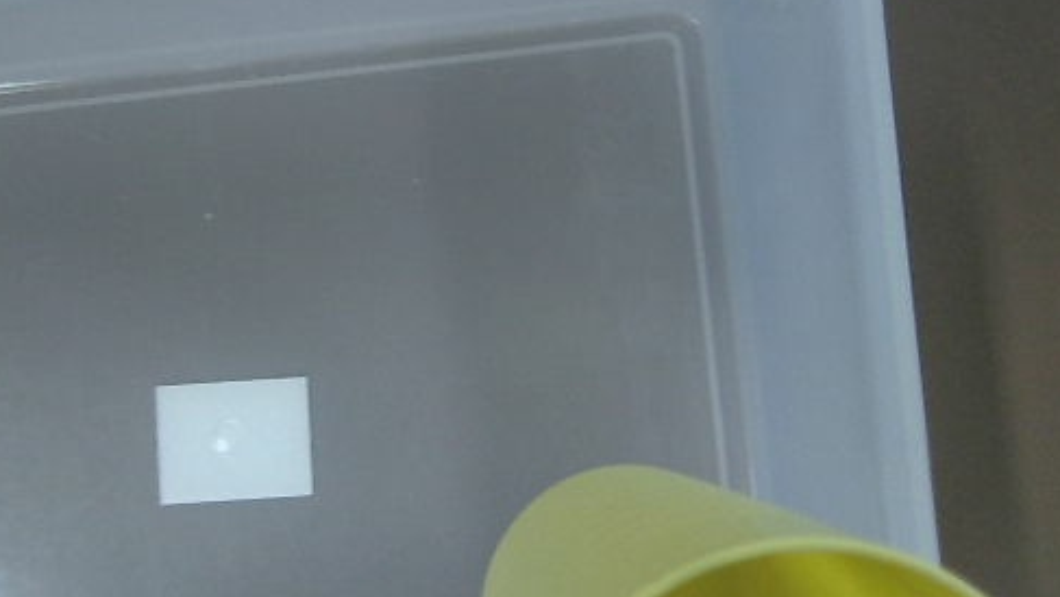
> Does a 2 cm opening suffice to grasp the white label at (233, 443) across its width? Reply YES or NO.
NO
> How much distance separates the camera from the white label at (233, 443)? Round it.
Approx. 12 in
